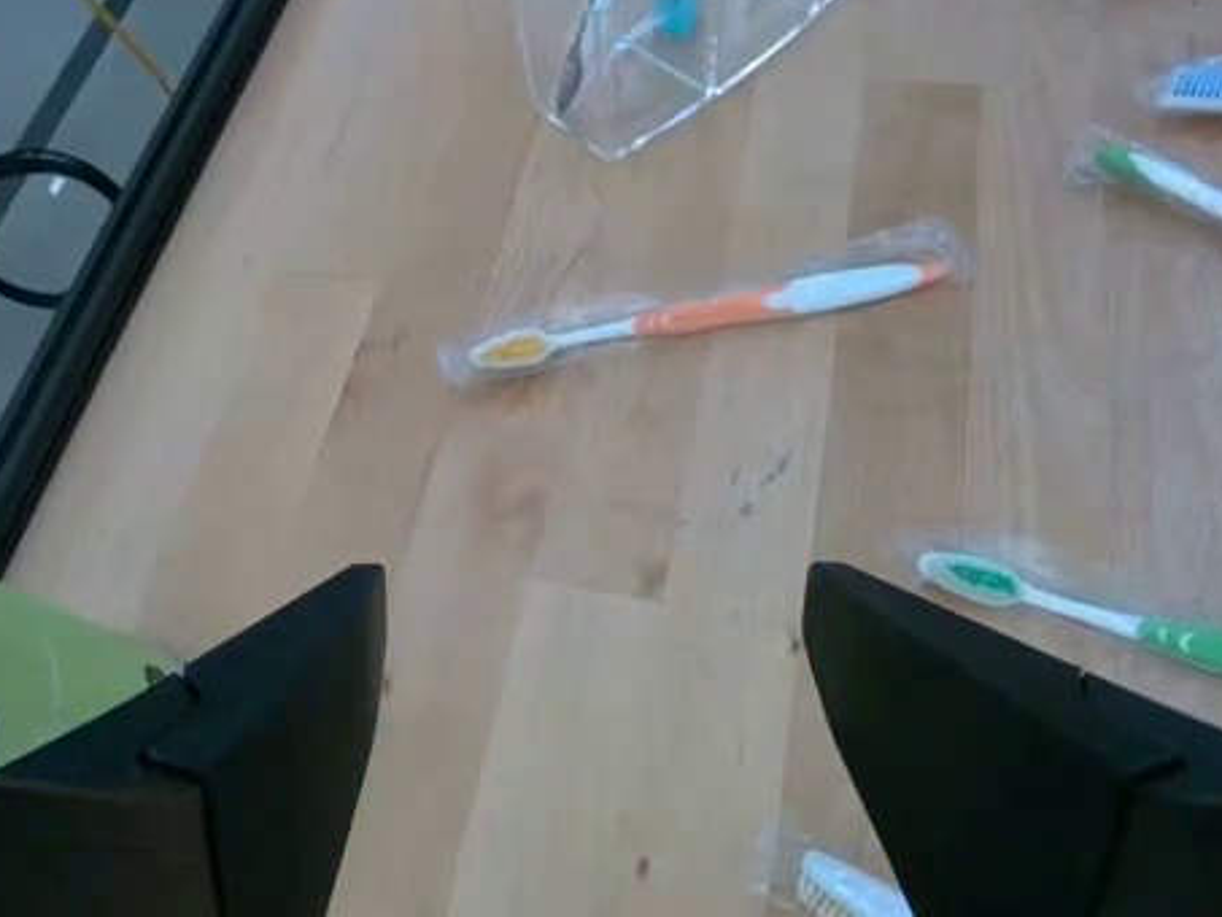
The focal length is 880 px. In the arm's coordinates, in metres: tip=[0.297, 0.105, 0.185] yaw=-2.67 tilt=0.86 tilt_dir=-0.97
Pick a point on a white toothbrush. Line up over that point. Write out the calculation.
White toothbrush: pixel (1212, 90)
Where the gripper would land: (637, 787)
Gap right in the picture ≈ 0.242 m
Gap up in the picture ≈ 0.246 m
Picture right, in the arm's axes = (cos(yaw), sin(yaw)) = (cos(-2.67), sin(-2.67)) = (-0.891, -0.454)
Picture up, in the arm's axes = (-sin(yaw), cos(yaw)) = (0.454, -0.891)
Move = gap right * picture right + gap up * picture up = 0.242 * (-0.891, -0.454) + 0.246 * (0.454, -0.891) = (-0.104, -0.329) m
Goal = tip + move = (0.297, 0.105) + (-0.104, -0.329) = (0.193, -0.224) m
Distance to move = sqrt((-0.104)^2 + (-0.329)^2) = 0.345 m
Lined up before moving (within 0.02 m)? 0.345 >= 0.02, so no
